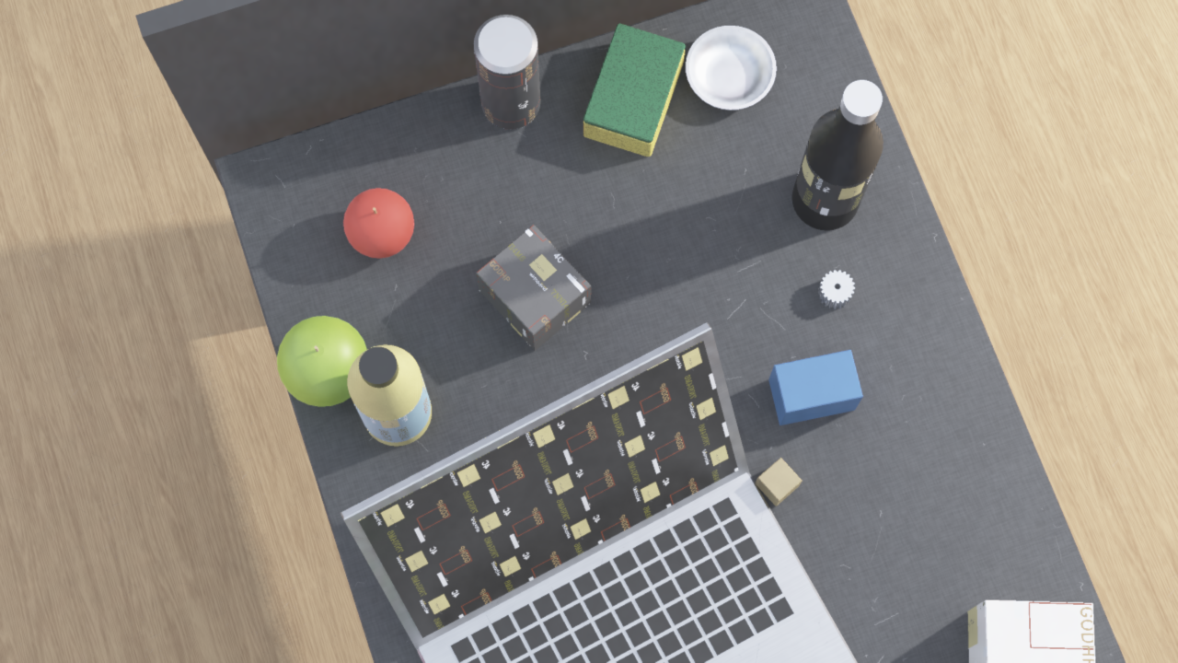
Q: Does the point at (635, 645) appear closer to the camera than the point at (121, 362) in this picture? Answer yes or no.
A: Yes
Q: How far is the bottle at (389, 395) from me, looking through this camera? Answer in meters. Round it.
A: The bottle at (389, 395) has a depth from the camera of 1.5 metres.
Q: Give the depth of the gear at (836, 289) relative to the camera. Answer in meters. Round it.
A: Along the camera's viewing axis, the gear at (836, 289) is 1.6 metres out.
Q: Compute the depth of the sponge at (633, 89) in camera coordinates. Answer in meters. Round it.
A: The sponge at (633, 89) is at a depth of 1.7 metres.
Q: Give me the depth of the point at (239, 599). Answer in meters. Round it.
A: The point at (239, 599) appears at a camera distance of 2.2 metres.
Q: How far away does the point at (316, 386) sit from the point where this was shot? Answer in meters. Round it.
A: The depth of the point at (316, 386) is 1.6 metres.
